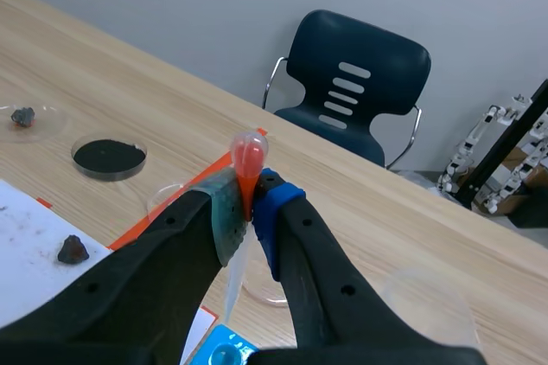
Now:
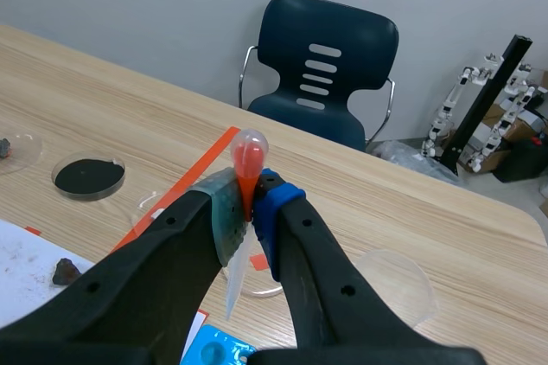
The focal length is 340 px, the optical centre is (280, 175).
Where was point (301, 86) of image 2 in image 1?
[325, 103]
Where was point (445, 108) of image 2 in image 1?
[466, 144]
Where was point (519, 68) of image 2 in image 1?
[547, 113]
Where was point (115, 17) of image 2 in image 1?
[151, 15]
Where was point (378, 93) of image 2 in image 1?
[403, 119]
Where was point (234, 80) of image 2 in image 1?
[261, 88]
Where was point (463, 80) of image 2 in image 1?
[488, 117]
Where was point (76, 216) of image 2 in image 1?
[90, 195]
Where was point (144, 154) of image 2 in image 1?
[168, 143]
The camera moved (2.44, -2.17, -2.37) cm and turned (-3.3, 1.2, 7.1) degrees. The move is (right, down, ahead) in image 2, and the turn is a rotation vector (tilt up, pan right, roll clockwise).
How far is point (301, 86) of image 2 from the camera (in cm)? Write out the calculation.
Match in image 1: (325, 103)
Lens distortion: small
Corrected for the turn = (325, 103) rotated by (3.3, -1.2, -7.1) degrees = (308, 78)
Disparity in y = 78 - 86 = -8 px, too small to triangulate
Estimated depth ≈ 124.3 cm
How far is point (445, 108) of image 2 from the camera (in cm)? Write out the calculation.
Match in image 1: (466, 144)
Lens distortion: small
Corrected for the turn = (466, 144) rotated by (3.3, -1.2, -7.1) degrees = (452, 102)
Disparity in x = 452 - 445 = 7 px, too small to triangulate
Estimated depth ≈ 166.0 cm
